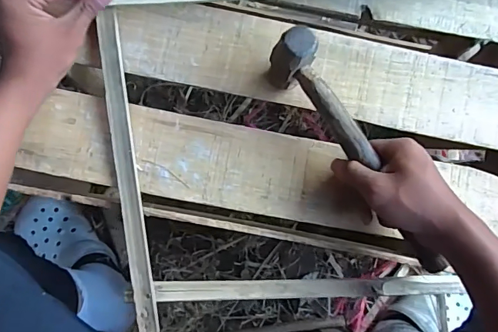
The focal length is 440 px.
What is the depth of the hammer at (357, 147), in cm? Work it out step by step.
Opposite edges: (290, 28), (431, 273)
Physical size parallel to the image plane: about 28.7 cm
Size in the image = sqrt((431 - 290)^2 + (273 - 28)^2) = 283 px
Distance from the camera = focal length * physical size / size in the image = 440 * 28.7 / 283 = 44.6 cm
